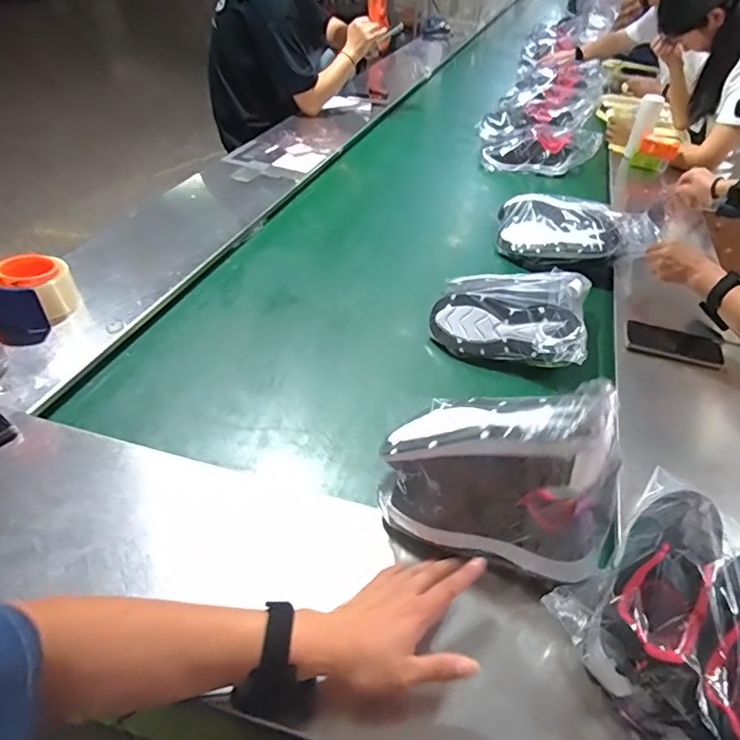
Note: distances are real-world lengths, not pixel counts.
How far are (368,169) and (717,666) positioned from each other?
1.491 meters

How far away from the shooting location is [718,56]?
1384mm

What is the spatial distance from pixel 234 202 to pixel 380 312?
1.776 ft

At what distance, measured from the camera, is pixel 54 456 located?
0.689 m

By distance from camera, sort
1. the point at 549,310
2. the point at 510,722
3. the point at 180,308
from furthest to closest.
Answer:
the point at 180,308, the point at 549,310, the point at 510,722

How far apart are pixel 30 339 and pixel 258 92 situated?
1268 millimetres

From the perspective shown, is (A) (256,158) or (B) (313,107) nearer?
(A) (256,158)

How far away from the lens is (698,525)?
1.621 feet

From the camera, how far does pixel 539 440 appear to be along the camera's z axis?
0.454 meters

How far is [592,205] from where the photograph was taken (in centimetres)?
111.0

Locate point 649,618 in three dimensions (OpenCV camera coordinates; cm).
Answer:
(25.7, 22.9, 41.5)

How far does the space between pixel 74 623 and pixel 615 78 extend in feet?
9.153

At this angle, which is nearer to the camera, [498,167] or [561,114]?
[498,167]

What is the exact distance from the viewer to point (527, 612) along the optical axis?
1.648 feet

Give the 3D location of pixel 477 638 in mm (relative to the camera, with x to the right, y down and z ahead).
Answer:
(113, 277, 487)

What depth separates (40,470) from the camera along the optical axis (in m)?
0.674

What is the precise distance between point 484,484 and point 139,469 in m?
0.437

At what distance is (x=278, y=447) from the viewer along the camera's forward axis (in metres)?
0.715

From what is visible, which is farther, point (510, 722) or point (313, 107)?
point (313, 107)

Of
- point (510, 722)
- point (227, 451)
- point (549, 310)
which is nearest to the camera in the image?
point (510, 722)

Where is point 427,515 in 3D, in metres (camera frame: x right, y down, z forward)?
(0.069, 0.170, 0.563)

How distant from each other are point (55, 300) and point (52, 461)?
32.1 cm

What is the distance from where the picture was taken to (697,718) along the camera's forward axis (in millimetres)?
362
